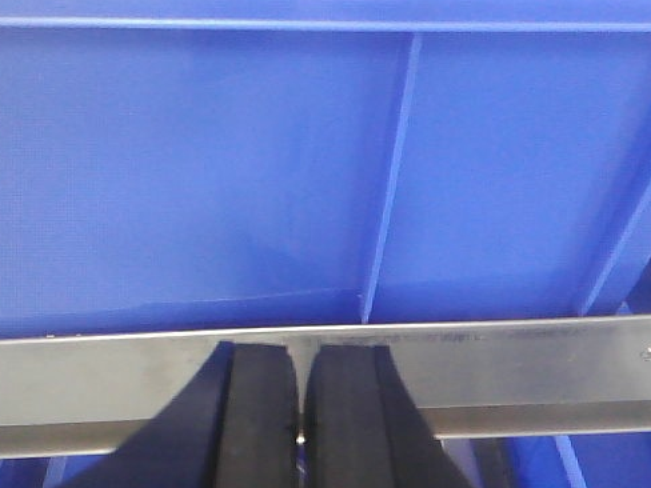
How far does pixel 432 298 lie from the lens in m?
0.275

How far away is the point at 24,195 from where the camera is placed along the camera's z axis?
0.212 m

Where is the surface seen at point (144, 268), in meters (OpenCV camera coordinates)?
(-0.067, 0.009, 0.241)

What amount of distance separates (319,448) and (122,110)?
13.9 cm

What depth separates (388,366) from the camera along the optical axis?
0.111 m

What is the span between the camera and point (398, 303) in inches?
10.82

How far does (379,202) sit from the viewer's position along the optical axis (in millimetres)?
234

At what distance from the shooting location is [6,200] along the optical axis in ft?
0.697

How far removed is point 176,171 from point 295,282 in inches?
2.74

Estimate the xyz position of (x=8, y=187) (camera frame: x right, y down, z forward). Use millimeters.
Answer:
(-103, -18, 209)

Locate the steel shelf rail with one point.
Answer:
(514, 372)

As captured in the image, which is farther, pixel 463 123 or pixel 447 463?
pixel 463 123

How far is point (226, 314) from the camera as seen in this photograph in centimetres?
26.4

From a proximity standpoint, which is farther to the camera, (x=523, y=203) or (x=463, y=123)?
(x=523, y=203)

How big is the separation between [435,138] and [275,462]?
15.3 cm

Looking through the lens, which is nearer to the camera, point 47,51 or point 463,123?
point 47,51

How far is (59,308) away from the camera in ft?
0.819

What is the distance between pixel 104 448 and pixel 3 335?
9.1cm
